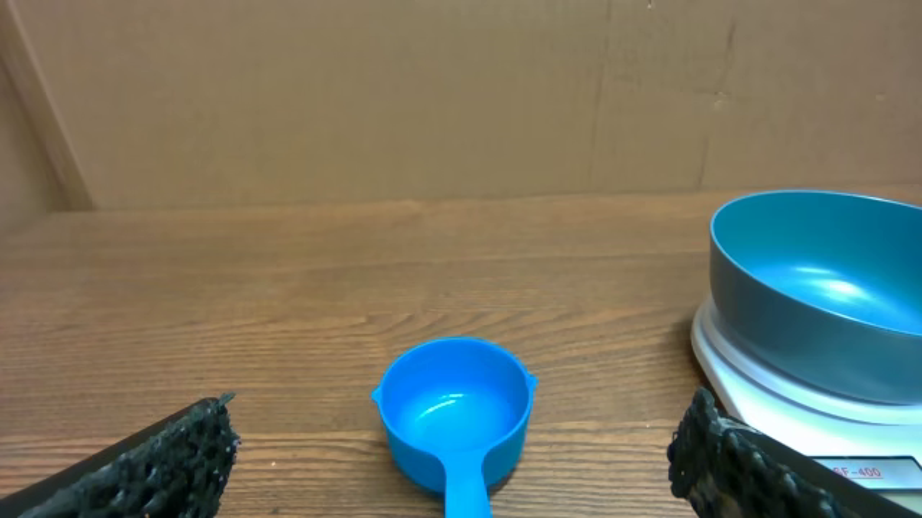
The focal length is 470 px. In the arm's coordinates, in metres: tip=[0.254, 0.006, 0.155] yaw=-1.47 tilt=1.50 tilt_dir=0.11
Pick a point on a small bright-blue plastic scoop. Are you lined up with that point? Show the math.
Small bright-blue plastic scoop: at (453, 394)
Going straight down, the gripper lands: below the image
Offset right in the image ≈ -0.009 m
Offset up in the image ≈ 0.156 m
Image right, in the arm's axes = (cos(yaw), sin(yaw)) = (cos(-1.47), sin(-1.47)) = (0.101, -0.995)
Image up, in the arm's axes = (-sin(yaw), cos(yaw)) = (0.995, 0.101)
Move = offset right * image right + offset up * image up = -0.009 * (0.101, -0.995) + 0.156 * (0.995, 0.101) = (0.154, 0.025) m
Goal = tip + move = (0.254, 0.006) + (0.154, 0.025) = (0.408, 0.031) m
Length of the move = sqrt(0.154^2 + 0.025^2) = 0.156 m
Lined up (within 0.02 m)? 0.156 >= 0.02, so no
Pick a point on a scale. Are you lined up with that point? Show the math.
Scale: at (859, 436)
Going straight down, the gripper lands: below the image
Offset right in the image ≈ 0.216 m
Offset up in the image ≈ 0.108 m
Image right, in the arm's axes = (cos(yaw), sin(yaw)) = (cos(-1.47), sin(-1.47)) = (0.101, -0.995)
Image up, in the arm's axes = (-sin(yaw), cos(yaw)) = (0.995, 0.101)
Move = offset right * image right + offset up * image up = 0.216 * (0.101, -0.995) + 0.108 * (0.995, 0.101) = (0.129, -0.204) m
Goal = tip + move = (0.254, 0.006) + (0.129, -0.204) = (0.383, -0.198) m
Length of the move = sqrt(0.129^2 + (-0.204)^2) = 0.241 m
Lined up (within 0.02 m)? 0.241 >= 0.02, so no
